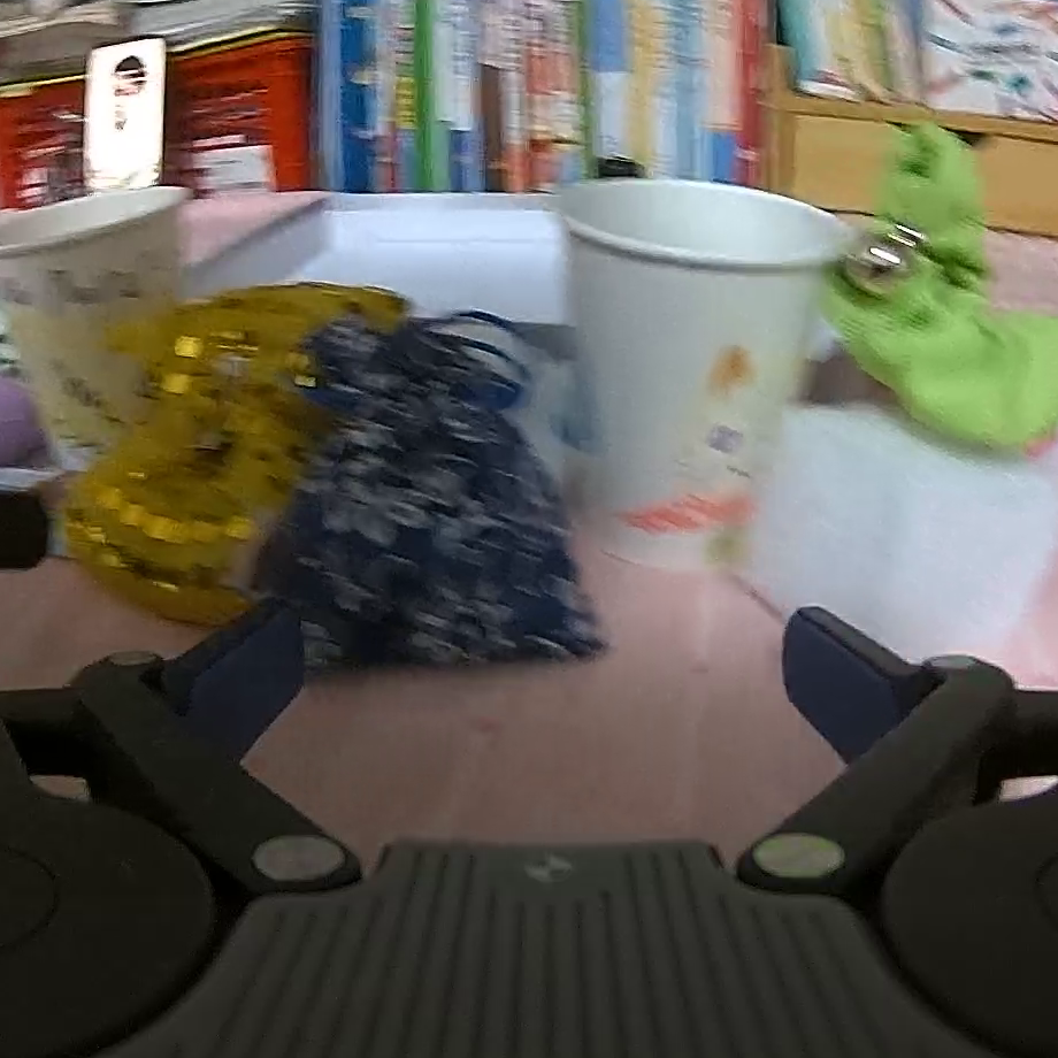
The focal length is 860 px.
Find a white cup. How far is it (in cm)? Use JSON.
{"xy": [691, 282], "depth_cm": 17.8}
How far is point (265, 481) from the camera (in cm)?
20.0
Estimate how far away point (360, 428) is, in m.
0.191
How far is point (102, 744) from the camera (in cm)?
7.1
